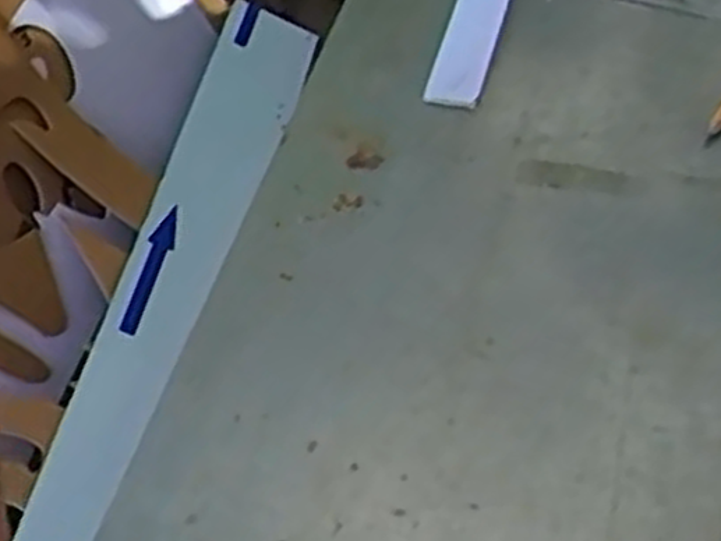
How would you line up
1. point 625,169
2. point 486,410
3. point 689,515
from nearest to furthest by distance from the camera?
1. point 689,515
2. point 486,410
3. point 625,169

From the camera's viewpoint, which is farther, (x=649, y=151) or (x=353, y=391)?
(x=649, y=151)

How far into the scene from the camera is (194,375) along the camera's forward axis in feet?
1.465

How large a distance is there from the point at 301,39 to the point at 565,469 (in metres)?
1.425

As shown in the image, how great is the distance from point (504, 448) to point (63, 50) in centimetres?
116.5

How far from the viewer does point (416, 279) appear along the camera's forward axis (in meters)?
0.475

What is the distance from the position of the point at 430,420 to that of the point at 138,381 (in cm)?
99.1

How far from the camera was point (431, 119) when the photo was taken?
55.1cm

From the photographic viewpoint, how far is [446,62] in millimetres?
558

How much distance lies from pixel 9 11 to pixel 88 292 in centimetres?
37.9

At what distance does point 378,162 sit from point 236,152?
122.3 cm

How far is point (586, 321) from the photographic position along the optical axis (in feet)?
1.482

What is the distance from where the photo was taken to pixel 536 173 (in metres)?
0.515

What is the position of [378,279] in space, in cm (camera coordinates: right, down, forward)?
(0.8, 0.4, 47.7)

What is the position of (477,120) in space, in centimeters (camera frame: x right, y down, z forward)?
(6.0, -7.7, 54.3)

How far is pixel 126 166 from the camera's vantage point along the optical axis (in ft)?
4.764

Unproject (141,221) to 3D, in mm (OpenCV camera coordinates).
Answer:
(-298, -67, 1450)

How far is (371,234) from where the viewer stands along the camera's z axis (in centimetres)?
49.7

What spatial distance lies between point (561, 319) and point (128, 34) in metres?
1.230

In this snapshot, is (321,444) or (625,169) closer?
(321,444)

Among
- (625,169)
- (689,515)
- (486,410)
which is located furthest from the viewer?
(625,169)

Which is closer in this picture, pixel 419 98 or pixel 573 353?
pixel 573 353

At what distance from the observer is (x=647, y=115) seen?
529 millimetres
